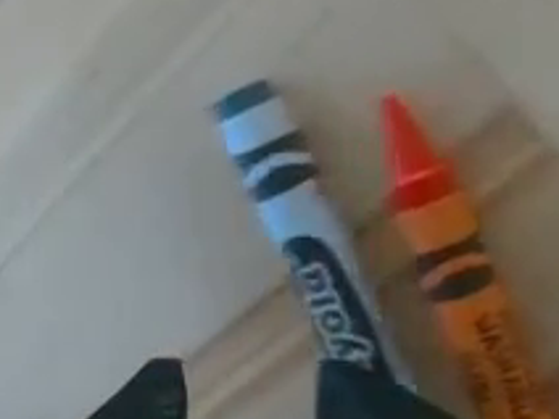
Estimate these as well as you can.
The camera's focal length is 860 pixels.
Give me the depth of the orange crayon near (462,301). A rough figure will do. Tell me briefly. Maybe 0.11 m.
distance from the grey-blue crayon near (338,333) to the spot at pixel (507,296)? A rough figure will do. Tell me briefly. Around 0.02 m.
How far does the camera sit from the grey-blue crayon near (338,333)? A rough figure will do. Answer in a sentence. I'd say 0.11 m.
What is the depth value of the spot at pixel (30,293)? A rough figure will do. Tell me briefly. Around 0.13 m.
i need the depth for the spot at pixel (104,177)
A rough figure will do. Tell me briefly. Roughly 0.12 m from the viewpoint.
